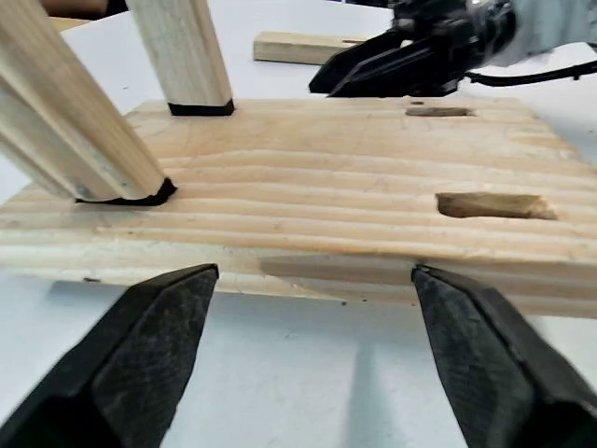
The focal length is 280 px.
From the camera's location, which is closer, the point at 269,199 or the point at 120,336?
the point at 120,336

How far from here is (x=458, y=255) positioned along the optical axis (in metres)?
0.094

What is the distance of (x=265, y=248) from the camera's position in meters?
0.101

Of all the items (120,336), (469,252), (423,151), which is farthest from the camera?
(423,151)

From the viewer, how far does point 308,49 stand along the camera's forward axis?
0.320 m

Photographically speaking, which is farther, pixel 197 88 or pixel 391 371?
pixel 197 88

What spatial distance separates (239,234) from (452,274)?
0.073 m

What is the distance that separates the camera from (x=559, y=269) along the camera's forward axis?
92mm

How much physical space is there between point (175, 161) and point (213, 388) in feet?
0.343

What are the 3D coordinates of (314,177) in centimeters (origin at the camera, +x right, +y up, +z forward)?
(0.4, 2.9, 12.3)

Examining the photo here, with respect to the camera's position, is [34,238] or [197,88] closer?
[34,238]

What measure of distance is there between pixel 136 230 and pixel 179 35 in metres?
0.115

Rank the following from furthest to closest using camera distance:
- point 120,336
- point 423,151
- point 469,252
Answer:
point 423,151, point 469,252, point 120,336

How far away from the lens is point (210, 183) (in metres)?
0.126

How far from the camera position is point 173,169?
0.134 metres

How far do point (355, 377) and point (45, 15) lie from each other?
0.160 meters

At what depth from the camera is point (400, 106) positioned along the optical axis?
17.0 centimetres

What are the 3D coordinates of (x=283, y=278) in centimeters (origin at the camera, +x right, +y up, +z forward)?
(-0.9, -1.3, 10.6)

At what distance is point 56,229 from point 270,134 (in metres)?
0.102

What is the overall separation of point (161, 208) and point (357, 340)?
0.101 metres

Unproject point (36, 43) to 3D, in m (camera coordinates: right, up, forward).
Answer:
(-0.077, 0.058, 0.079)

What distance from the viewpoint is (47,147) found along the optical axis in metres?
0.099

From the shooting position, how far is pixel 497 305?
6.3cm
